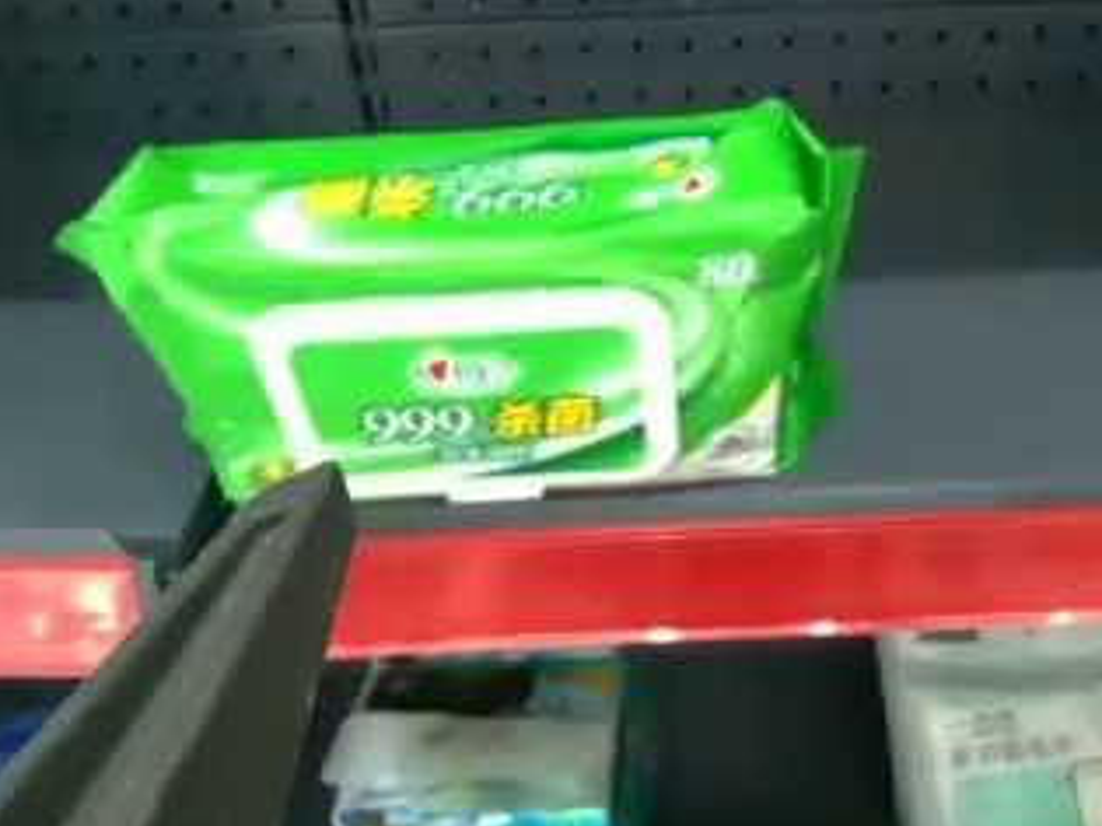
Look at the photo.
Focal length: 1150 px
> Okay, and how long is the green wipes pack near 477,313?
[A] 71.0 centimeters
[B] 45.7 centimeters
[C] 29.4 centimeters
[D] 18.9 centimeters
D
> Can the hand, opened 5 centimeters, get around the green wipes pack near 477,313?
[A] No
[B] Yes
A
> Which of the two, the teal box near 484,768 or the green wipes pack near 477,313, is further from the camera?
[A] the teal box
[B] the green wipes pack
A
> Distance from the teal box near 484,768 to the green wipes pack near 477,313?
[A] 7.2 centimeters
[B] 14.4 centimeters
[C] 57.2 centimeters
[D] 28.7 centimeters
D
